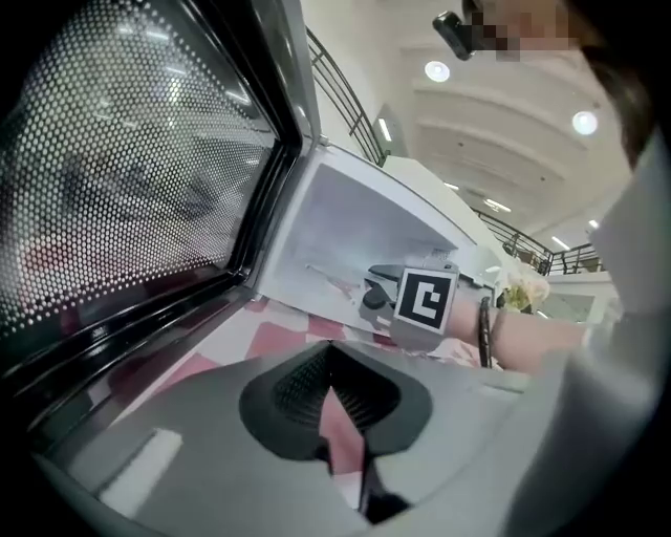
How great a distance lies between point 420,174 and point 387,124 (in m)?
1.743

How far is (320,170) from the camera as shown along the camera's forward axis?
195 millimetres

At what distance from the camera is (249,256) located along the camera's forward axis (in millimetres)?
167

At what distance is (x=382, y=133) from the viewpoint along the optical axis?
3.184 meters

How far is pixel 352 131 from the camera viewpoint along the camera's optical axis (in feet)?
8.229

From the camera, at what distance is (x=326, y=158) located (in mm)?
187

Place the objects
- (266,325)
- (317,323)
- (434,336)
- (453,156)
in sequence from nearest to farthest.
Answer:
(434,336) < (266,325) < (317,323) < (453,156)

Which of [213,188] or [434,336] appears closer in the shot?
[213,188]

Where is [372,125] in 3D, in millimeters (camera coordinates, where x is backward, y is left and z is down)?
(-2850, -913, -3249)

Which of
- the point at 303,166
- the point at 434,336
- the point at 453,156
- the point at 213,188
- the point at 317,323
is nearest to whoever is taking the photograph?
the point at 213,188

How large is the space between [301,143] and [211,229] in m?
0.115

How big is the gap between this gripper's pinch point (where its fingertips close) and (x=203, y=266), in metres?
0.129

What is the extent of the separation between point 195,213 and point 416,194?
0.265 m

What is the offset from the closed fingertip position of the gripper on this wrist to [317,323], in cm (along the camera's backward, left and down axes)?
(-14.4, 3.4, 3.9)

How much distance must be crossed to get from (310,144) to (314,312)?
0.233 meters

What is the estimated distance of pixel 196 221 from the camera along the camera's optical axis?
89 millimetres

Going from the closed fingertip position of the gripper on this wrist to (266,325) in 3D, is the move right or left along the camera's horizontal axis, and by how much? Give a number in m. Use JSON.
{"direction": "left", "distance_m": 0.098}

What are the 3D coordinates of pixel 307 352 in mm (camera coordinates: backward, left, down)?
(-87, 15, 51)

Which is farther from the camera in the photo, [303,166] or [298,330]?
[298,330]

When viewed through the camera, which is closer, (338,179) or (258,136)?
(258,136)

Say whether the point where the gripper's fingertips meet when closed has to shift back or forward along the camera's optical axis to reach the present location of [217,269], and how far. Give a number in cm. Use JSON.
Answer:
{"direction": "forward", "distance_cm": 2.5}

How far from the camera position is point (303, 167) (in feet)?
0.558

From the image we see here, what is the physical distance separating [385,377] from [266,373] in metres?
0.055

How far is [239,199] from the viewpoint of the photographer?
125 millimetres

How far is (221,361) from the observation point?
0.404ft

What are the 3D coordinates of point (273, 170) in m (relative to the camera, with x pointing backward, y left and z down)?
(-0.139, 0.059, -0.097)

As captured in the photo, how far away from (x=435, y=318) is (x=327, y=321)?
7.54 inches
